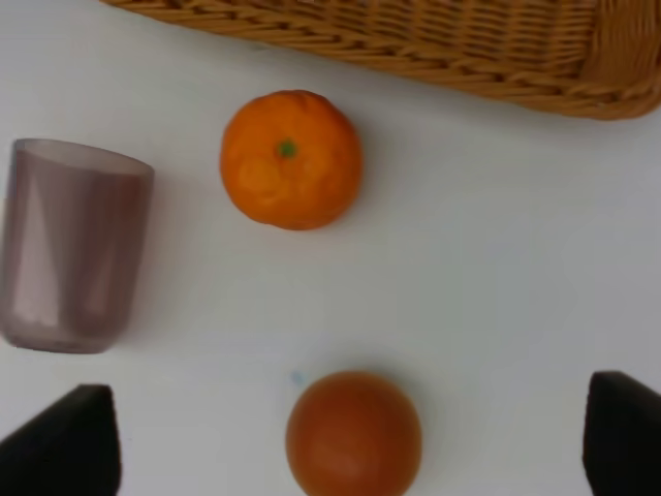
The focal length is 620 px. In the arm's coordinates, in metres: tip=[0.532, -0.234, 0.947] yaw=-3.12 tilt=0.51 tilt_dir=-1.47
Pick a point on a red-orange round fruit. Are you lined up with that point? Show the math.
Red-orange round fruit: pixel (354, 434)
Spot straight below the gripper: (357, 355)
Offset right in the picture ≈ -0.002 m
Offset up in the picture ≈ -0.033 m
Picture right, in the arm's axes = (cos(yaw), sin(yaw)) = (cos(-3.12), sin(-3.12)) = (-1.000, -0.022)
Picture up, in the arm's axes = (-sin(yaw), cos(yaw)) = (0.022, -1.000)
Move = offset right × picture right + offset up × picture up = -0.002 × (-1.000, -0.022) + (-0.033) × (0.022, -1.000) = (0.001, 0.033) m
New position = tip + move = (0.532, -0.234) + (0.001, 0.033) = (0.533, -0.201) m
Length of the move = √(0.001² + 0.033²) = 0.033 m
Lined up (within 0.02 m)? 0.033 ≥ 0.02, so no
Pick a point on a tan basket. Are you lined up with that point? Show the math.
Tan basket: pixel (570, 57)
Spot straight below the gripper: (357, 355)
Offset right in the picture ≈ 0.114 m
Offset up in the picture ≈ 0.156 m
Picture right, in the arm's axes = (cos(yaw), sin(yaw)) = (cos(-3.12), sin(-3.12)) = (-1.000, -0.022)
Picture up, in the arm's axes = (-sin(yaw), cos(yaw)) = (0.022, -1.000)
Move = offset right × picture right + offset up × picture up = 0.114 × (-1.000, -0.022) + 0.156 × (0.022, -1.000) = (-0.111, -0.159) m
New position = tip + move = (0.532, -0.234) + (-0.111, -0.159) = (0.421, -0.393) m
Length of the move = √((-0.111)² + (-0.159)²) = 0.194 m
Lined up (within 0.02 m)? 0.194 ≥ 0.02, so no
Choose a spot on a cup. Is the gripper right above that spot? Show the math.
Cup: pixel (76, 207)
Spot straight below the gripper: (357, 355)
Offset right in the picture ≈ -0.132 m
Offset up in the picture ≈ 0.073 m
Picture right, in the arm's axes = (cos(yaw), sin(yaw)) = (cos(-3.12), sin(-3.12)) = (-1.000, -0.022)
Picture up, in the arm's axes = (-sin(yaw), cos(yaw)) = (0.022, -1.000)
Move = offset right × picture right + offset up × picture up = -0.132 × (-1.000, -0.022) + 0.073 × (0.022, -1.000) = (0.134, -0.070) m
New position = tip + move = (0.532, -0.234) + (0.134, -0.070) = (0.666, -0.304) m
Length of the move = √(0.134² + (-0.070)²) = 0.151 m
Lined up (within 0.02 m)? 0.151 ≥ 0.02, so no
